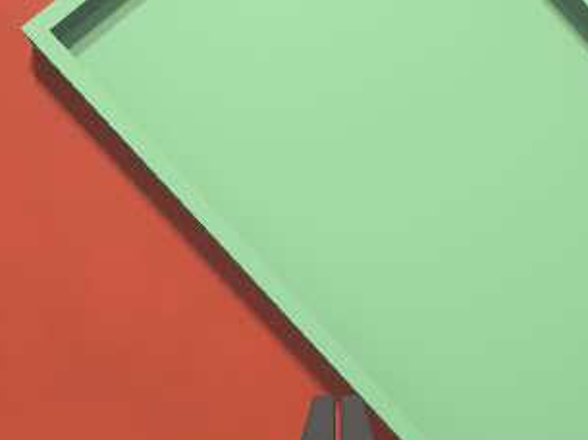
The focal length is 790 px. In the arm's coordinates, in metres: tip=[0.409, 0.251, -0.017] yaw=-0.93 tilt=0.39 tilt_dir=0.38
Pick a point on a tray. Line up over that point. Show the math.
Tray: at (442, 147)
Spot straight below the gripper: (310, 404)
Gap right in the picture ≈ 0.040 m
Gap up in the picture ≈ 0.075 m
Picture right, in the arm's axes = (cos(yaw), sin(yaw)) = (cos(-0.93), sin(-0.93)) = (0.598, -0.802)
Picture up, in the arm's axes = (-sin(yaw), cos(yaw)) = (0.802, 0.598)
Move = gap right × picture right + gap up × picture up = 0.040 × (0.598, -0.802) + 0.075 × (0.802, 0.598) = (0.084, 0.013) m
New position = tip + move = (0.409, 0.251) + (0.084, 0.013) = (0.493, 0.264) m
Length of the move = √(0.084² + 0.013²) = 0.085 m
Lined up already (within 0.02 m)? 0.085 ≥ 0.02, so no
